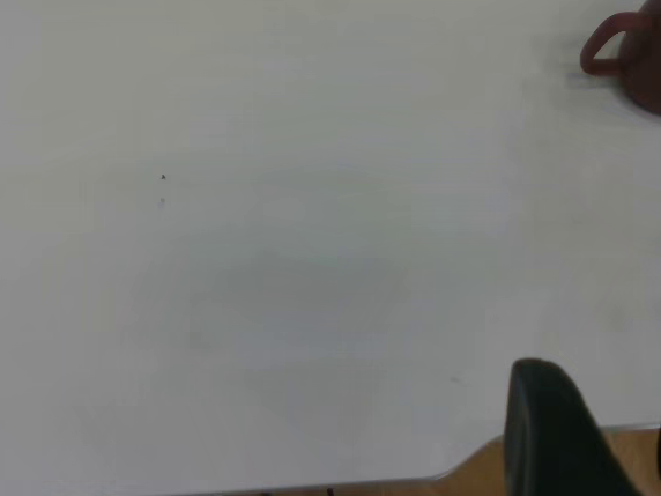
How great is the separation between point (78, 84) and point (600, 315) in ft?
1.435

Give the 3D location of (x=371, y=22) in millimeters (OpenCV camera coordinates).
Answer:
(35, -193, 606)

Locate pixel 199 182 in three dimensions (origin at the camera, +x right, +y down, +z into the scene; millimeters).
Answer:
(-99, -50, 539)

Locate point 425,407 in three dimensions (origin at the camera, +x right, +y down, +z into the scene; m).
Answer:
(0.063, 0.105, 0.465)

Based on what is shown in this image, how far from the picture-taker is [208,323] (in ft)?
1.610

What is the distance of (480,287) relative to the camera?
1.644 feet

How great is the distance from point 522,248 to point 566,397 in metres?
0.420

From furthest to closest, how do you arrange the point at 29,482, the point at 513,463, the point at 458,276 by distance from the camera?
the point at 458,276
the point at 29,482
the point at 513,463

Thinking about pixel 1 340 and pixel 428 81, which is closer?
pixel 1 340

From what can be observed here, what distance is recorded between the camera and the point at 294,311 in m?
0.494

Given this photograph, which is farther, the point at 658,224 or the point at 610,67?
the point at 610,67

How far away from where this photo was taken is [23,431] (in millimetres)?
460

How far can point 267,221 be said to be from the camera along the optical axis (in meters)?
0.524

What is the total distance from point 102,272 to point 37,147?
122 millimetres

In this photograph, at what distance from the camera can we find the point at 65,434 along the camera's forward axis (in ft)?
1.507

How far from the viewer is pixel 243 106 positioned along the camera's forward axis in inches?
22.38

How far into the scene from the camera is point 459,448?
454 mm

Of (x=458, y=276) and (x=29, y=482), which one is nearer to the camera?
(x=29, y=482)

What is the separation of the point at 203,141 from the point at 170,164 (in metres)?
0.032

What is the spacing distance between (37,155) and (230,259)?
0.573 feet

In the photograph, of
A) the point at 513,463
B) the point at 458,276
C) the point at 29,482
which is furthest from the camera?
the point at 458,276

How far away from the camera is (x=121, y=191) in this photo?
536 mm

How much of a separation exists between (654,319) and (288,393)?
25.8 cm
